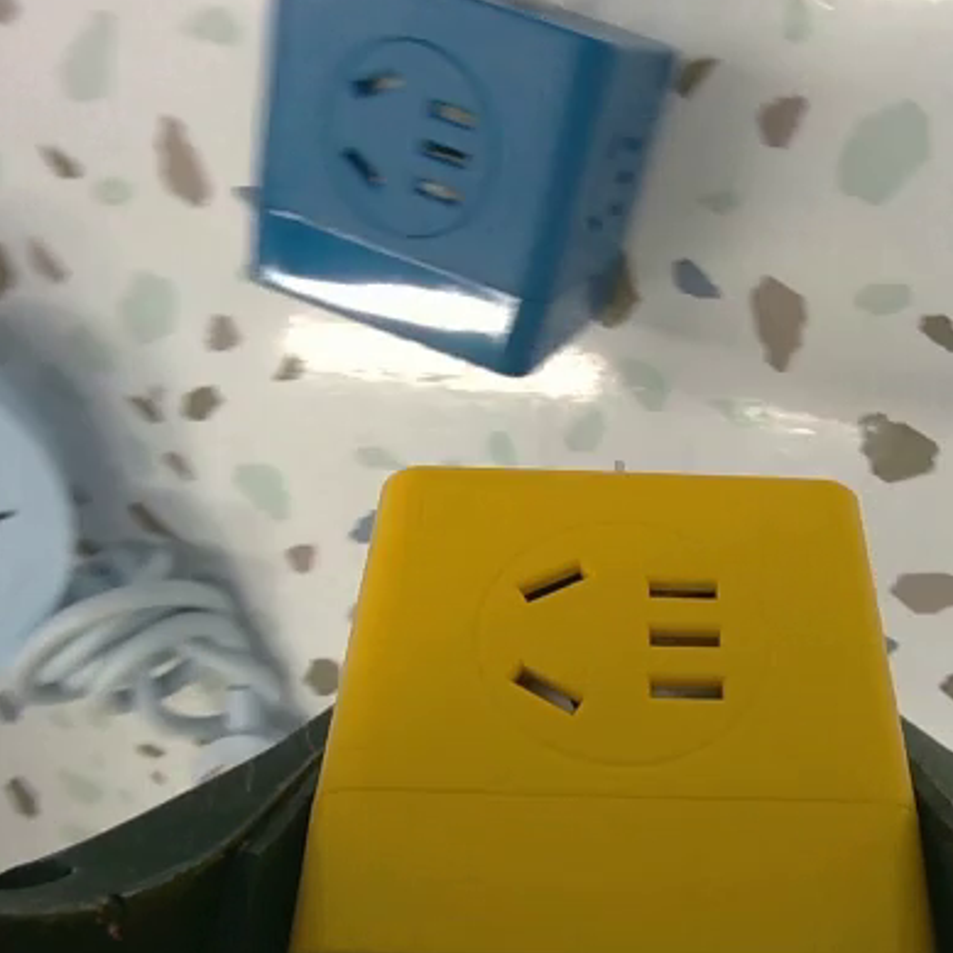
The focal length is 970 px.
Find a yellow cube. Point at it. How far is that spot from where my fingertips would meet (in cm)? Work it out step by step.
Where the fingertips would meet: at (613, 699), depth ≈ 14.9 cm
Yellow cube: at (616, 765), depth ≈ 9.4 cm
Ahead = object depth - fingertip depth = 9.4 - 14.9 = -5.5 cm
Right of the fingertips ≈ 0.1 cm
Down from the fingertips ≈ 0.0 cm
Total distance = √(ahead² + right² + down²) = √((-5.5)² + 0.1² + 0.0²) = 5.5 cm
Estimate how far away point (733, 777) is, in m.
0.094
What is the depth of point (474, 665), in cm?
10.0
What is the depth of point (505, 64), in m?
0.152
